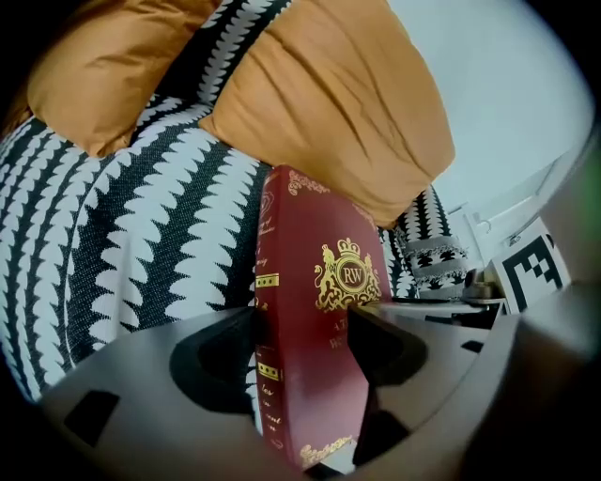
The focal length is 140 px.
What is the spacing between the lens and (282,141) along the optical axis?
16.7cm

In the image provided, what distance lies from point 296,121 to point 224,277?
196mm

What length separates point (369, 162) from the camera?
20.6 cm

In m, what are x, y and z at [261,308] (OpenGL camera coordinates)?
(-0.024, -0.042, -0.079)

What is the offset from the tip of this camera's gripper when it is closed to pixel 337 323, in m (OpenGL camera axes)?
(0.023, -0.020, 0.000)

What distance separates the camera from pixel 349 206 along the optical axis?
13.9cm

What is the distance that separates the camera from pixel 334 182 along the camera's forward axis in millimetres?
219

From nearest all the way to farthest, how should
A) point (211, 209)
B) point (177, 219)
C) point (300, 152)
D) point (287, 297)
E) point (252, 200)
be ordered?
point (287, 297) < point (177, 219) < point (211, 209) < point (252, 200) < point (300, 152)

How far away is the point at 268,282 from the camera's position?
8.4cm

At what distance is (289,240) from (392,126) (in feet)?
0.808

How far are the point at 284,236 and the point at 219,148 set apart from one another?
0.159 meters

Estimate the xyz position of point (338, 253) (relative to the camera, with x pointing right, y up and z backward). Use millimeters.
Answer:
(30, -11, -113)

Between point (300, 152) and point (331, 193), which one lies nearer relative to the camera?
point (331, 193)

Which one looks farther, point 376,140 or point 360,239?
point 376,140

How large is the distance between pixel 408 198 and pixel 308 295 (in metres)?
0.371

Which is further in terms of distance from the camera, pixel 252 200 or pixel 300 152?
pixel 300 152

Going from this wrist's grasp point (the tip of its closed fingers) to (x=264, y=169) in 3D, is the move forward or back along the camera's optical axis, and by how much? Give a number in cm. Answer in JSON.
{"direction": "forward", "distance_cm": 7.4}

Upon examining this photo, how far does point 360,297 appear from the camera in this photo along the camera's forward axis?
11.6 centimetres

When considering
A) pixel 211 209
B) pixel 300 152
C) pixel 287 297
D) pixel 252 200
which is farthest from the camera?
pixel 300 152

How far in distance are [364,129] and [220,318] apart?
26.3 cm

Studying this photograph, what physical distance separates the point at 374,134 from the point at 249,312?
26.7 cm

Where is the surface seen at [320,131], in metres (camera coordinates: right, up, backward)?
(0.025, 0.143, -0.161)

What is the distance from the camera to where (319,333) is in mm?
86

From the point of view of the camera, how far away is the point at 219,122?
146 millimetres

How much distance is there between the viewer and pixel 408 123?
0.542ft

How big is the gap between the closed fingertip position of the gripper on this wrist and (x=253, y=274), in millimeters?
59

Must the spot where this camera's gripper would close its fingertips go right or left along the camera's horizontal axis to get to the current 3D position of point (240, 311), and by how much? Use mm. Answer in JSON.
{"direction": "left", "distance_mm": 42}
